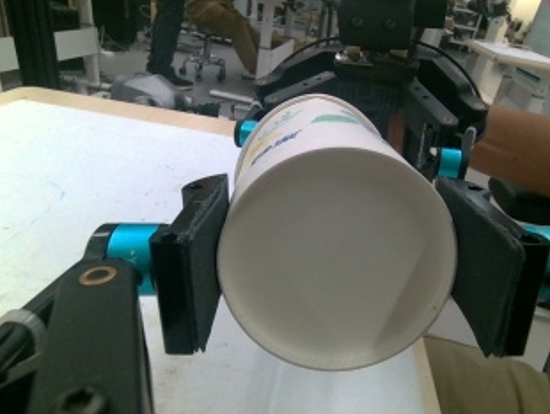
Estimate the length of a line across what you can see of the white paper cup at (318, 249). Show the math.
Real size ≈ 5.2 cm
Endpoints: (242, 325), (407, 164)
Apparent size = √((407 − 242)² + (325 − 164)²) = 231 px
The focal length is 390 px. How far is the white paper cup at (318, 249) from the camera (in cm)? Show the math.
Distance = focal length × real size ÷ apparent size = 390 × 5.2 ÷ 231 = 8.8 cm
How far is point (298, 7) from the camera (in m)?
1.462
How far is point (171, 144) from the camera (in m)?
0.476
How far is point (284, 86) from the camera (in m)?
0.225
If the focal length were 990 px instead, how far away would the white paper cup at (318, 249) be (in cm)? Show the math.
Distance = focal length × real size ÷ apparent size = 990 × 5.2 ÷ 231 = 22.3 cm
